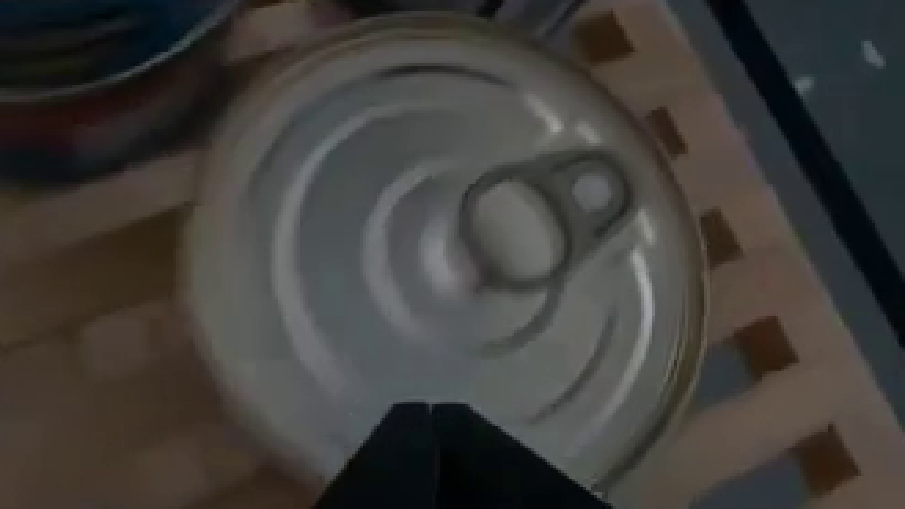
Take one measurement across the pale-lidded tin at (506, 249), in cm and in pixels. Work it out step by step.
Physical size ≈ 8.3 cm
Opposite edges: (188, 240), (702, 256)
Size in pixels = √((702 - 188)² + (256 - 240)²) = 514 px
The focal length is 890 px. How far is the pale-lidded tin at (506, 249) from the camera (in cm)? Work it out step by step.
Distance from the camera = focal length · physical size / size in pixels = 890 · 8.3 / 514 = 14.4 cm
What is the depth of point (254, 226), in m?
0.13
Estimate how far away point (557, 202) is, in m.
0.14
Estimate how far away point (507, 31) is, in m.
0.15
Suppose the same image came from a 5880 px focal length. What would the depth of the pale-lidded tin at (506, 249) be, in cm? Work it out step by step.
Distance from the camera = focal length · physical size / size in pixels = 5880 · 8.3 / 514 = 94.9 cm
